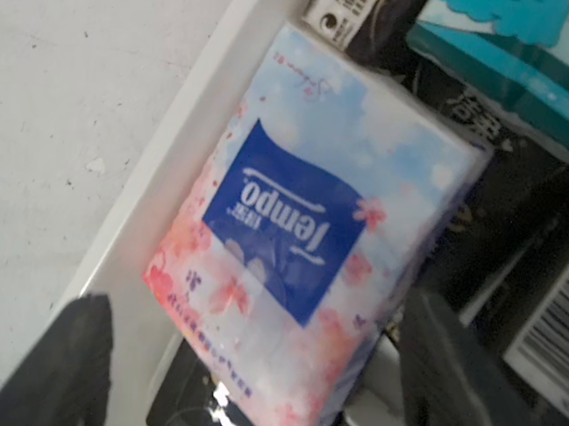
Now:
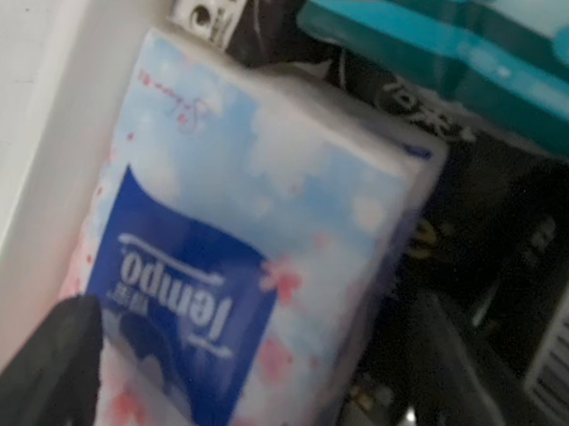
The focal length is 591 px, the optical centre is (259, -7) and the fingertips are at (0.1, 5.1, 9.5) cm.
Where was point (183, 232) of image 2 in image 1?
[298, 171]
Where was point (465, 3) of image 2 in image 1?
[531, 46]
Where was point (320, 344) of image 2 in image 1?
[393, 262]
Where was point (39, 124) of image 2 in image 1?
[199, 79]
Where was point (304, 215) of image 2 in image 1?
[395, 170]
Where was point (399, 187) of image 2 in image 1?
[465, 162]
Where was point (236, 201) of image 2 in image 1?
[344, 154]
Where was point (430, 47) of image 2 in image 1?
[501, 71]
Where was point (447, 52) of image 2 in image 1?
[513, 76]
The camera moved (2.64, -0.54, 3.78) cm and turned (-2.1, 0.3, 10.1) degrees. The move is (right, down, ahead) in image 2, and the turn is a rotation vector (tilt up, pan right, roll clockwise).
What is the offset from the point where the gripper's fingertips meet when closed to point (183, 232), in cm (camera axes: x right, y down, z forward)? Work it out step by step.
In image 1: (298, 171)
Lens distortion: small
Without the rotation = (298, 171) rotated by (2.1, -0.3, -10.1) degrees = (323, 138)
Disparity in x = 323 - 183 = 140 px
Pixels from centre = 323 - 259 = 64 px
Depth = (focal length × move right - pixels from centre × move ahead) / disparity = (591 × 2.64 - 64 × 3.78) / 140 = (1560.24 - 241.92) / 140 = 1318.32 / 140 = 9.4 cm
Right of the camera ≈ -1.2 cm
Down from the camera ≈ 3.6 cm
Offset = (right, down, depth) - fingertips = (-1.2, 3.6, 9.4) - (0.1, 5.1, 9.5) = (-1.3, -1.5, -0.1) cm
Would closing now pinch that exact spot? maybe
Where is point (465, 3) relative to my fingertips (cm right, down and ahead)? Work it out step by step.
In image 1: (531, 46)
Lens distortion: small
Without the rotation = (531, 46) rotated by (2.1, -0.3, -10.1) degrees = (530, -24)
Disparity in x = 530 - 465 = 65 px
Pixels from centre = 530 - 259 = 271 px
Depth = (focal length × move right - pixels from centre × move ahead) / disparity = (591 × 2.64 - 271 × 3.78) / 65 = (1560.24 - 1024.38) / 65 = 535.86 / 65 = 8.2 cm
Right of the camera = (x - centre x) × depth / focal length = (465 - 259) × 8.2 / 591 = 2.9 cm
Down from the camera = (y - centre y) × depth / focal length = (3 - (-7)) × 8.2 / 591 = 0.1 cm
Offset = (right, down, depth) - fingertips = (2.9, 0.1, 8.2) - (0.1, 5.1, 9.5) = (2.8, -5.0, -1.3) cm
Would closing now pinch that exact spot? no
